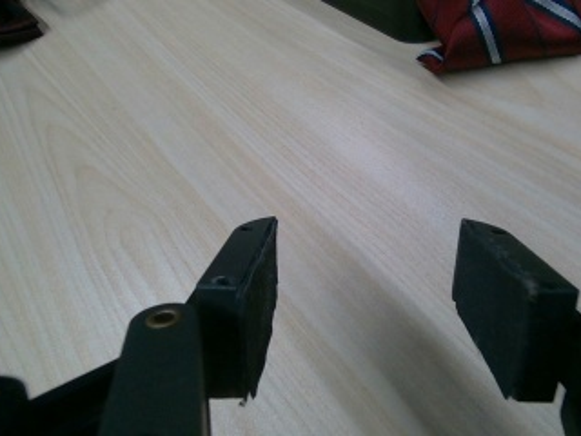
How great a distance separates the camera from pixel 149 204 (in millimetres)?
189

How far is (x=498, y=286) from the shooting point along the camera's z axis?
0.244ft

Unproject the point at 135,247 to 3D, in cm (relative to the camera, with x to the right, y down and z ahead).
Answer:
(-6.8, 1.3, 18.1)

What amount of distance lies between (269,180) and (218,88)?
0.225 ft

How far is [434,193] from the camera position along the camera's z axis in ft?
0.502

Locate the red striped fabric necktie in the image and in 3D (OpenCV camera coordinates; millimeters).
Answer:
[571,31], at (118, -79, 155)

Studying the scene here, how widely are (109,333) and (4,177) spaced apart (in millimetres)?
120

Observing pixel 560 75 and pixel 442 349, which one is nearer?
pixel 442 349

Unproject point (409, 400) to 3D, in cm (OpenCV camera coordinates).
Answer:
(3.9, 5.9, 12.4)

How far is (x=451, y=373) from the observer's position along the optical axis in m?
0.124

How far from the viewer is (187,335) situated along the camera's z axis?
65 millimetres

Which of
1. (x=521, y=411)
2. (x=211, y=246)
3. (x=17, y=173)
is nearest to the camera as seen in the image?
(x=521, y=411)

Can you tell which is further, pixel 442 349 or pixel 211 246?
pixel 211 246

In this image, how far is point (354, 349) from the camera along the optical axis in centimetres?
13.6

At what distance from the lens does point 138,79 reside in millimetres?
232

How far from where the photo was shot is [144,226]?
18.4cm

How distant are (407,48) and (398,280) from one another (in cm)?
11.9

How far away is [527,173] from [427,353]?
80 millimetres
